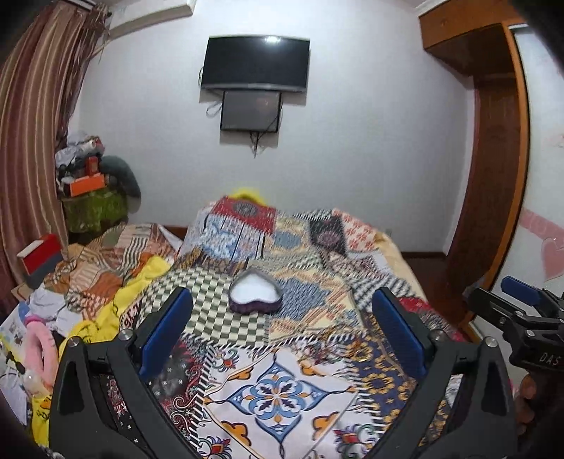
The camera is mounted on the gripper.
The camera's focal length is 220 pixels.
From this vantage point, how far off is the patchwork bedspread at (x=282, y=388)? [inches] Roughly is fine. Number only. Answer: 8
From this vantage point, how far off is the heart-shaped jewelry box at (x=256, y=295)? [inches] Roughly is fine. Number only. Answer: 15
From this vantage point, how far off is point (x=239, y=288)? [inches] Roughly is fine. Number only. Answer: 16
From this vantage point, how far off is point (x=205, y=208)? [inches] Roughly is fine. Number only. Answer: 32
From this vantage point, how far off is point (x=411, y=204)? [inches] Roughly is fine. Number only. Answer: 66
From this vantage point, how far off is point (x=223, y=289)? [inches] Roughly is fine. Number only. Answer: 16
